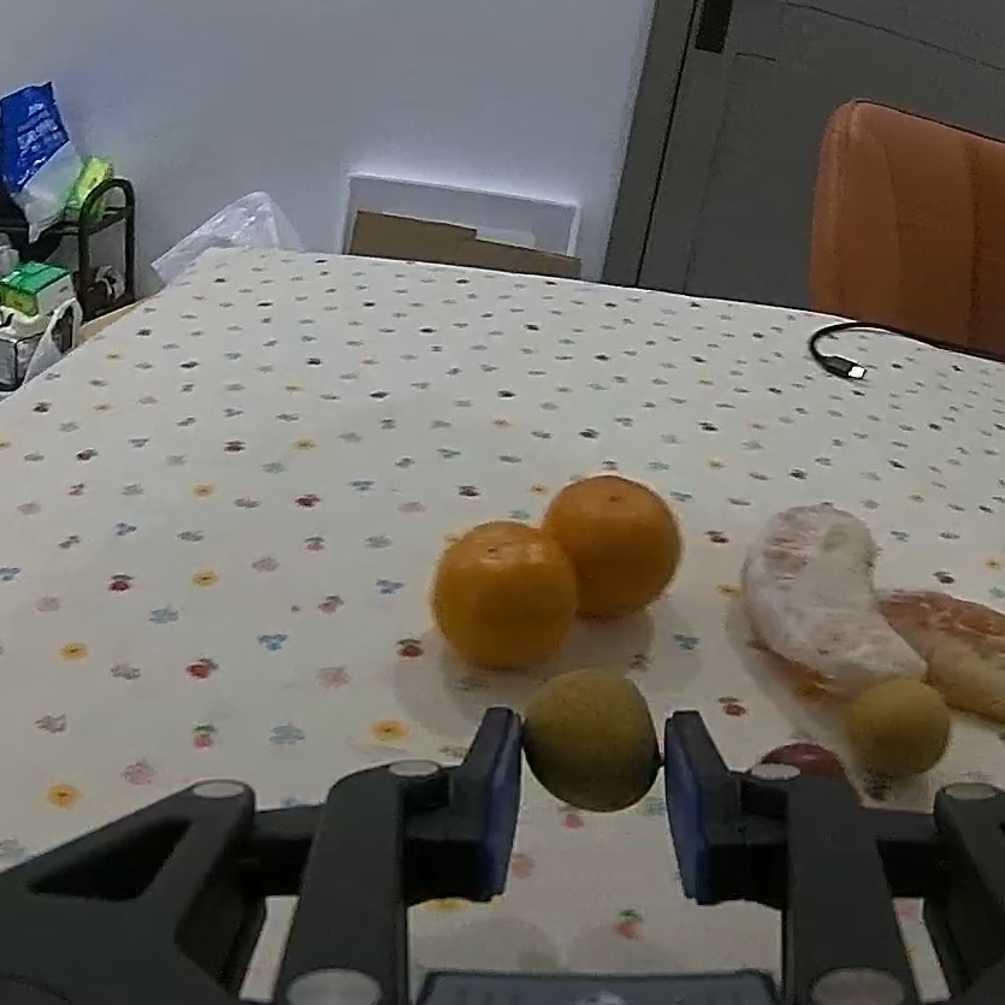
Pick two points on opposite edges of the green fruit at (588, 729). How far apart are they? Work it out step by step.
Physical size: about 2.4 cm
Opposite edges: (576, 670), (605, 813)
Apparent size = sqrt((605 - 576)^2 + (813 - 670)^2) = 146 px
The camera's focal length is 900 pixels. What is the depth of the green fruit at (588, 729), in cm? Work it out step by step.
Depth = focal length * physical size / apparent size = 900 * 2.4 / 146 = 14.8 cm
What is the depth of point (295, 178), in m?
1.60
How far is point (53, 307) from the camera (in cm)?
136.8
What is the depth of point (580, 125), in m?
1.58
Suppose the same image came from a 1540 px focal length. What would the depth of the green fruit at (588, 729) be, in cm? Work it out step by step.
Depth = focal length * physical size / apparent size = 1540 * 2.4 / 146 = 25.3 cm
